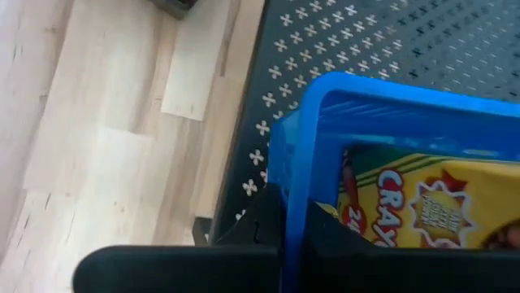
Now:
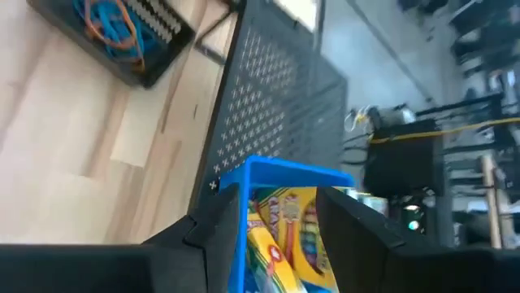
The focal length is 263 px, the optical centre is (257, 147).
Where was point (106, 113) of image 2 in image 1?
[151, 56]
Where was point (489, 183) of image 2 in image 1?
out of view
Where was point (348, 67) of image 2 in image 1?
out of view
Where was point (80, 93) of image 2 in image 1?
[119, 34]
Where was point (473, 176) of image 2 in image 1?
out of view
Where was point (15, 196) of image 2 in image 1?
[65, 156]
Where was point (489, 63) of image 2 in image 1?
out of view
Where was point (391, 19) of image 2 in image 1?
out of view
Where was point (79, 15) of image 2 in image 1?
out of view
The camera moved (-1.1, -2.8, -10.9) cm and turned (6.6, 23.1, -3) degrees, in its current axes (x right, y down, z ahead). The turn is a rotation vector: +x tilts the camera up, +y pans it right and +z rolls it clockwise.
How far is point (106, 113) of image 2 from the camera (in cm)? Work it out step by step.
Match in image 1: (151, 56)
Lens distortion: small
Corrected for the turn = (151, 56) rotated by (-6.6, -23.1, 3) degrees = (9, 58)
Disparity in x = 9 - 106 = -97 px
Pixels from centre = 9 - 257 = -248 px
Depth = (focal length × move right - pixels from centre × move ahead) / disparity = (263 × (-1.1) - (-248) × (-10.9)) / (-97) = (-289.3 - 2703.2) / (-97) = -2992.5 / (-97) = 30.9 cm
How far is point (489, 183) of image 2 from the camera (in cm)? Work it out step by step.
Match in image 1: out of view, so can't triangulate
Estimated depth ≈ 198.0 cm
